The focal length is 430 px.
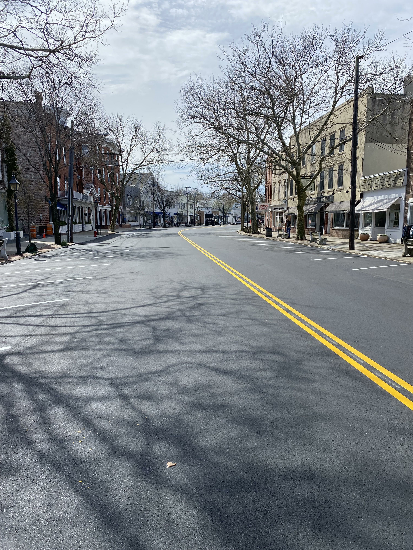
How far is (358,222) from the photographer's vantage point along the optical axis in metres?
33.4

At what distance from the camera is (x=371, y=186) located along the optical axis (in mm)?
30062

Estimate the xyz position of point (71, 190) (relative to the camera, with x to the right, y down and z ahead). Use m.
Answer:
(-8.95, -5.60, 28.36)

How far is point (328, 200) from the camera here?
36.9 m

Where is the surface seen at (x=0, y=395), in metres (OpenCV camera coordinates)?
(-2.04, 1.19, 4.24)

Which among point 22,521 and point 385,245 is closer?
point 22,521

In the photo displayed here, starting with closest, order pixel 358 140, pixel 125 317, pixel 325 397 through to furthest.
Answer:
pixel 325 397, pixel 125 317, pixel 358 140

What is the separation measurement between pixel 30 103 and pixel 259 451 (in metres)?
25.0

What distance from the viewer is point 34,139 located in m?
28.6

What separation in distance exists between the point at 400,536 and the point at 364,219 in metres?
31.9

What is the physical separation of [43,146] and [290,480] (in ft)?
97.0

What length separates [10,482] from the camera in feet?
9.37

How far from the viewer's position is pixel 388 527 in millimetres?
2432

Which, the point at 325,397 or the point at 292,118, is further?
the point at 292,118

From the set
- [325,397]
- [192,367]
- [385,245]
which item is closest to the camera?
[325,397]

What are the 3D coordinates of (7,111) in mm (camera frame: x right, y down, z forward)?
(-12172, -9970, 26188)

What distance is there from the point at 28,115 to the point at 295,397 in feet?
89.4

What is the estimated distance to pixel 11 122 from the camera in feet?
97.3

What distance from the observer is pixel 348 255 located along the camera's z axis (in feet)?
67.9

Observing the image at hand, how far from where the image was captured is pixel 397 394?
4.19 m

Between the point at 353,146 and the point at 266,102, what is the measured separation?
935 centimetres

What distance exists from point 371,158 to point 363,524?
33.2m

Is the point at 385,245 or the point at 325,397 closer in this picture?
the point at 325,397
